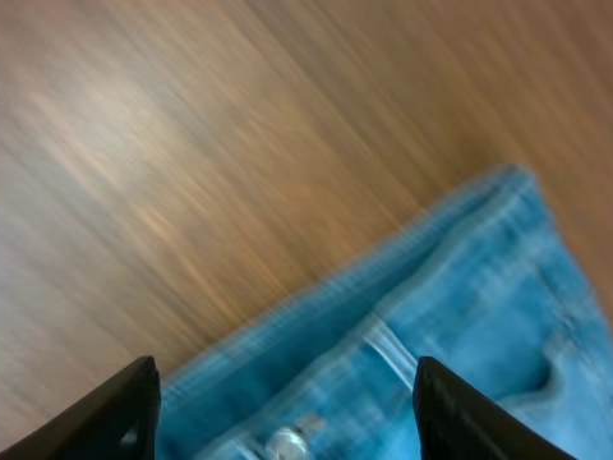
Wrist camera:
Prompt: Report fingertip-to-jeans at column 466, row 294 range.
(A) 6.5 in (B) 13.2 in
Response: A

